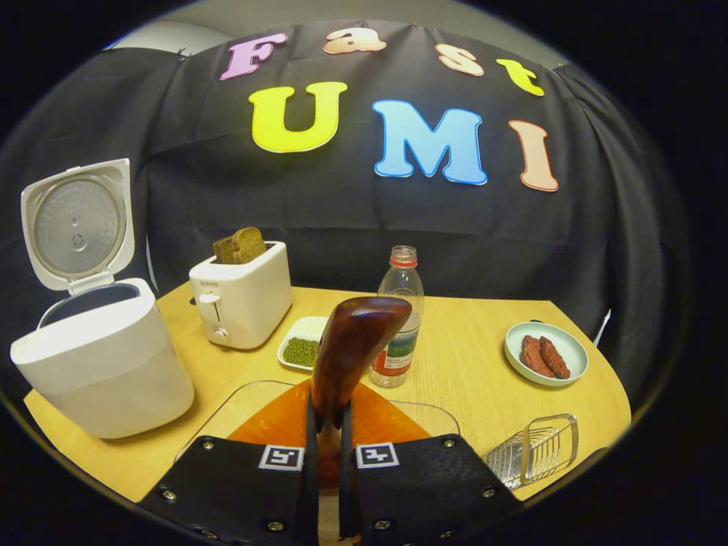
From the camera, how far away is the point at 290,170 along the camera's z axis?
632 mm

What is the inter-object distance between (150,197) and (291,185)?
1.956 ft

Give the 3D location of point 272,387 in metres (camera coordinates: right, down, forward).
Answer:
(-0.126, 0.190, 0.299)

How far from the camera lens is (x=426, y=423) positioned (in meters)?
0.251

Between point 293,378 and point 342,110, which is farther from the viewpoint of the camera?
point 342,110

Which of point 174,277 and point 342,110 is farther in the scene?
point 174,277

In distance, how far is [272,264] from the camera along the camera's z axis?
433 mm

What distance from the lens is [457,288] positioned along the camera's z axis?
699mm

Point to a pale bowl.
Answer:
(546,352)

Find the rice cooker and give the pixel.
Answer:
(101, 365)

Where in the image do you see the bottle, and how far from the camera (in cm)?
[402, 347], 28.8 cm

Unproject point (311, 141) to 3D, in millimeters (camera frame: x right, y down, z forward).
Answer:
(-137, -436, 603)

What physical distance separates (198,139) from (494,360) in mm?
1072

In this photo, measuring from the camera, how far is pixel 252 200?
66.4 cm

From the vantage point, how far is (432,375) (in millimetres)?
344

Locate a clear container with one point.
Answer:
(233, 413)

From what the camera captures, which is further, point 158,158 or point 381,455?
point 158,158

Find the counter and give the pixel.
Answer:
[484,365]

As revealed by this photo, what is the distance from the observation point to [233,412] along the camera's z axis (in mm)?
239

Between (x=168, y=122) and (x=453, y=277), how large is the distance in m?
1.189

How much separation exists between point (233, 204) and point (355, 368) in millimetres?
765

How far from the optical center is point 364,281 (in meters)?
0.725

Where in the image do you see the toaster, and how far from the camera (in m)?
[240,299], 0.341 m
